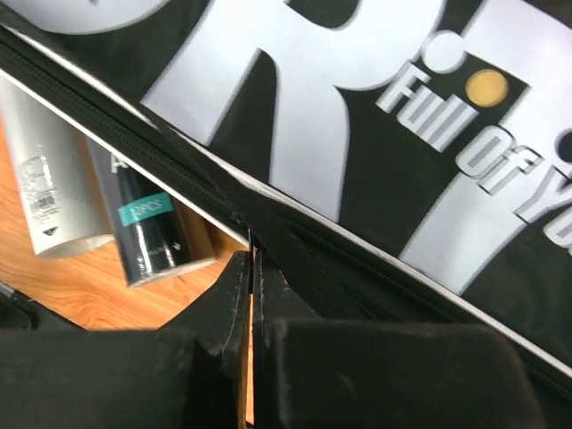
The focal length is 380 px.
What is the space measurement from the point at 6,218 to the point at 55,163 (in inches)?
6.98

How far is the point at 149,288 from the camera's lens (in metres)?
0.327

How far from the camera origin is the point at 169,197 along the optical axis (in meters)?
0.257

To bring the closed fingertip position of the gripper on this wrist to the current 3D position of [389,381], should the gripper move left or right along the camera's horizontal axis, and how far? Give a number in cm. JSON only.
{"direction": "right", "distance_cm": 2.8}

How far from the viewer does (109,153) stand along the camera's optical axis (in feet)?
0.836

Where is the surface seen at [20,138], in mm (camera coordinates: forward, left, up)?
(297, 221, 63)

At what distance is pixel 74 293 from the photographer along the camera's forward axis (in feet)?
1.198

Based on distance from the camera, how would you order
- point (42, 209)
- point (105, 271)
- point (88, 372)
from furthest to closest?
point (105, 271), point (42, 209), point (88, 372)

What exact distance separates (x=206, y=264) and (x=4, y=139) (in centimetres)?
31.1

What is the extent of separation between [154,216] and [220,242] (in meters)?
0.057

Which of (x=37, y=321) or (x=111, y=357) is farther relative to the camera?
(x=37, y=321)

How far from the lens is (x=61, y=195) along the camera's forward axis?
28.9cm

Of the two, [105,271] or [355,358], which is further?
[105,271]

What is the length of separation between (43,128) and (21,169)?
0.126ft

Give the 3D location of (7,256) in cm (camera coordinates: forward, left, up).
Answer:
(40.6, 31.7, -4.7)

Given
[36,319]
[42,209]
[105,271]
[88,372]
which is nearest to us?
[88,372]

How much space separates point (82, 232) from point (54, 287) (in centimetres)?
13.0

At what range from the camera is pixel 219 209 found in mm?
147

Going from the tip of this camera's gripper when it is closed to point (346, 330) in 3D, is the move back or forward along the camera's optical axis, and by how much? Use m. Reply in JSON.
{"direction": "back", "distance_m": 0.113}

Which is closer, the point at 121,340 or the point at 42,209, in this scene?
the point at 121,340

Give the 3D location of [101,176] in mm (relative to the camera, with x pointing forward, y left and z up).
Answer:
(261, 132, 27)

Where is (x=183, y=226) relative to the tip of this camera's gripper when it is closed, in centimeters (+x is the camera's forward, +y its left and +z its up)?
(11.0, 5.1, 0.9)

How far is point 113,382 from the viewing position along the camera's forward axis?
0.030 meters

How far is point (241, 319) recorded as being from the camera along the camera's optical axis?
8.3 cm

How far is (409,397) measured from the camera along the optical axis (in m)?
0.032

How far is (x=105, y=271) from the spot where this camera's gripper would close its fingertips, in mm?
253
